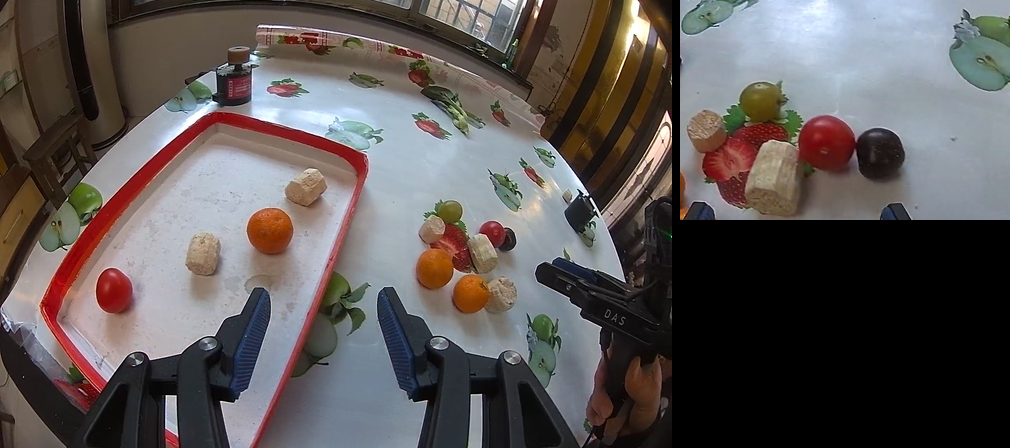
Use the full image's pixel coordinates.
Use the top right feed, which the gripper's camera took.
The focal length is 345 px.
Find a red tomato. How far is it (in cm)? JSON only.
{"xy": [827, 142], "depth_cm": 17.9}
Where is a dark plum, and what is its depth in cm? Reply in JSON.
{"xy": [880, 152], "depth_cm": 17.4}
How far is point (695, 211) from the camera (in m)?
0.108
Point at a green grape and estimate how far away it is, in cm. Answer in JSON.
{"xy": [762, 100], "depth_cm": 21.8}
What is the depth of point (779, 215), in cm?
18.5
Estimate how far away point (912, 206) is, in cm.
17.3
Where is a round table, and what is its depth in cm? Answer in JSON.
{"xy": [898, 49], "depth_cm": 24.6}
